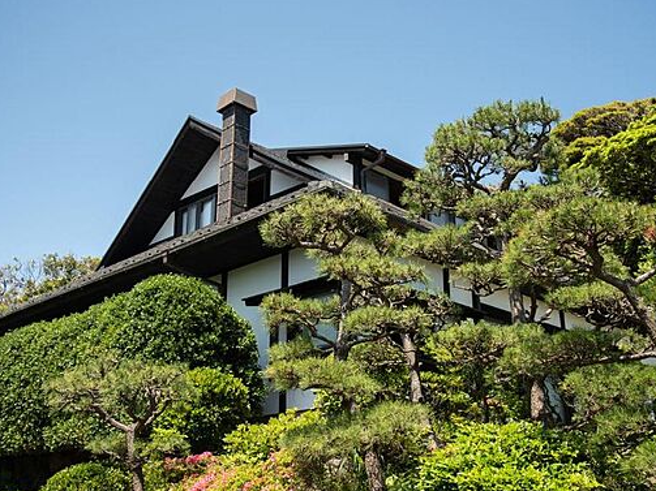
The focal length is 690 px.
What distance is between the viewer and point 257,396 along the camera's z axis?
1050 cm

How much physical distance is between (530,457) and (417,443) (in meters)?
1.22

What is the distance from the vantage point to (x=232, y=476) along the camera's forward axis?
742 cm

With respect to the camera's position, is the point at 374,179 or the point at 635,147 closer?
the point at 374,179

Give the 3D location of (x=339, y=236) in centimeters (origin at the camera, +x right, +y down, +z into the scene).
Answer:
(14, -11, 817)

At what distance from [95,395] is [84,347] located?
3.62m

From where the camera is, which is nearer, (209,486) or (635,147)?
(209,486)

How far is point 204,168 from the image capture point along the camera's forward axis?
1559 cm

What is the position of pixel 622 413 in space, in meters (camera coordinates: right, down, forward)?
(2.38, 1.36, 5.51)

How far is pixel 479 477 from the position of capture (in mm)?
5698

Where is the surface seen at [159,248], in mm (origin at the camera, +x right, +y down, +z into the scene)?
(-2982, 46, 12288)

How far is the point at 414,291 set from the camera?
8.67 m

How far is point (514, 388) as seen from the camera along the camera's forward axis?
401 inches

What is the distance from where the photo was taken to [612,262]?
7.02 m

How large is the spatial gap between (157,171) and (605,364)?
11663 millimetres

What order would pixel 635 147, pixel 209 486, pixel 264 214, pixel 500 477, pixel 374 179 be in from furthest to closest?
pixel 635 147 > pixel 374 179 > pixel 264 214 > pixel 209 486 > pixel 500 477

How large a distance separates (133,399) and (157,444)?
0.64 meters

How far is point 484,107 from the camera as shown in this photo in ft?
30.6

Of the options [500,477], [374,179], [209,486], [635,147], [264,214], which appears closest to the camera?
[500,477]

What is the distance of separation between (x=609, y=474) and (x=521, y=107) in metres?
4.88

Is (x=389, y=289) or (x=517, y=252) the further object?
(x=389, y=289)

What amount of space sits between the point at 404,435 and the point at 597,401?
1770mm

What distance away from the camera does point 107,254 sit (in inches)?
666
